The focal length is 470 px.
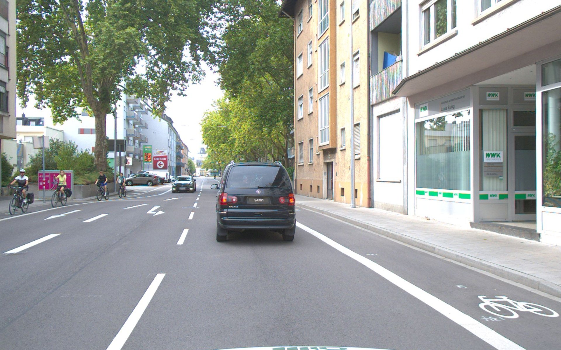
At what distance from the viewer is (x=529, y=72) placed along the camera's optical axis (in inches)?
410

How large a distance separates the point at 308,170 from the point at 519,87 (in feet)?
61.7

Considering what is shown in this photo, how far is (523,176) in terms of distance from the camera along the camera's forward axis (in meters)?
11.7

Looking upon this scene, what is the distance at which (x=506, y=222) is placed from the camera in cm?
1124

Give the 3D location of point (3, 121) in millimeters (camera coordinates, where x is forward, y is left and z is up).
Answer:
(26573, 15832, 2733)

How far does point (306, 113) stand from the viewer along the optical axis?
99.7 feet

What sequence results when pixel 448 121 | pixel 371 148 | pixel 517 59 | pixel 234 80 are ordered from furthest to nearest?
pixel 234 80
pixel 371 148
pixel 448 121
pixel 517 59

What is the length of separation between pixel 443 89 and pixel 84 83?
3840cm

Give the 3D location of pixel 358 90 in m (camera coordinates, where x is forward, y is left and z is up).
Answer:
(20.17, -3.15, 3.33)

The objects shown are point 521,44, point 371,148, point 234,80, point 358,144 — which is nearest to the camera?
point 521,44

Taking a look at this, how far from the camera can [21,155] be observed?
59448 millimetres

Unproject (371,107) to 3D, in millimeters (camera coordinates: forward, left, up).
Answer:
(18676, -3416, 2434)

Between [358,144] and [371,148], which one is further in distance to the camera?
[358,144]

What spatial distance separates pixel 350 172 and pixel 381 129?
383 cm

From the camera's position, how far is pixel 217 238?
11029 millimetres

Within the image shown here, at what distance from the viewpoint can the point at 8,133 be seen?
2896 centimetres

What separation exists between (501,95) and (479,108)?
636 millimetres

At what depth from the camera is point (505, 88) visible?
1170 centimetres

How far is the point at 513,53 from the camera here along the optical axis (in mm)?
9952

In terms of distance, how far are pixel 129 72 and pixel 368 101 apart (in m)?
40.2

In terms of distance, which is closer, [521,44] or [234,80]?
[521,44]

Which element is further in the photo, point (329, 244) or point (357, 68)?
point (357, 68)

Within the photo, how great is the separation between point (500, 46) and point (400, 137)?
6.68m
